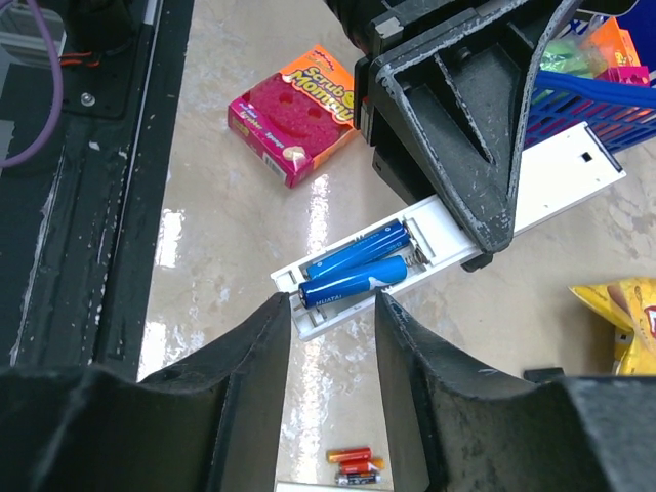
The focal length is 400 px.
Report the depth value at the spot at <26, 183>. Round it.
Estimated at 39 cm.
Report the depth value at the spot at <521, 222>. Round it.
Estimated at 16 cm.
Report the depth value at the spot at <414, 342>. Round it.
Estimated at 9 cm.
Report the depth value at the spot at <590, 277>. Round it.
Estimated at 51 cm.
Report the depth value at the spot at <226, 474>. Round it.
Estimated at 7 cm.
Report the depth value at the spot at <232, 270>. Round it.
Estimated at 42 cm.
